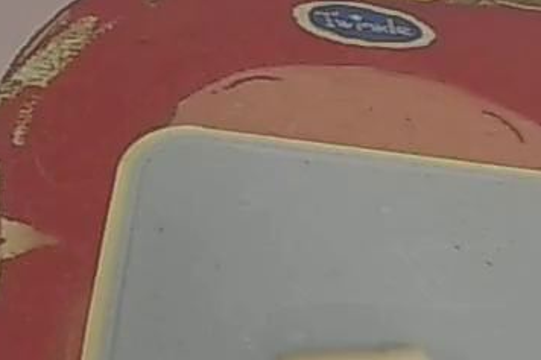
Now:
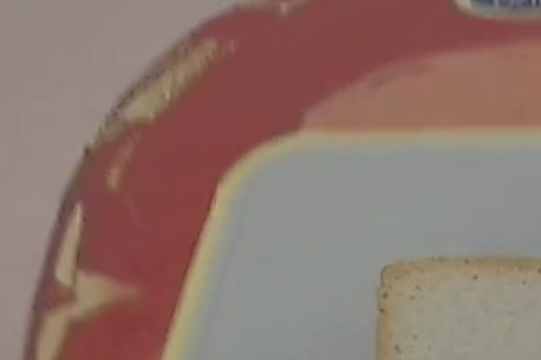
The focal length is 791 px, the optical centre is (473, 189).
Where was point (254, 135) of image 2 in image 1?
[139, 118]
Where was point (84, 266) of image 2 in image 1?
[5, 214]
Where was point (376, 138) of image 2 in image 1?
[236, 135]
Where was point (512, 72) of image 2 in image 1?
[339, 92]
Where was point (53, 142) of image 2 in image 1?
out of view
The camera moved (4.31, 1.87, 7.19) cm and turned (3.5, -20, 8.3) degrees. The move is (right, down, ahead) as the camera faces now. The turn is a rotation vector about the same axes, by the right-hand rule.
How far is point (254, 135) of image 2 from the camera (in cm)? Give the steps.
Match in image 1: (139, 118)
Lens distortion: too large to triangulate
Depth ~ 23.7 cm
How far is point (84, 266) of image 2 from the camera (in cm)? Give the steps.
Match in image 1: (5, 214)
Lens distortion: too large to triangulate
Depth ~ 19.4 cm
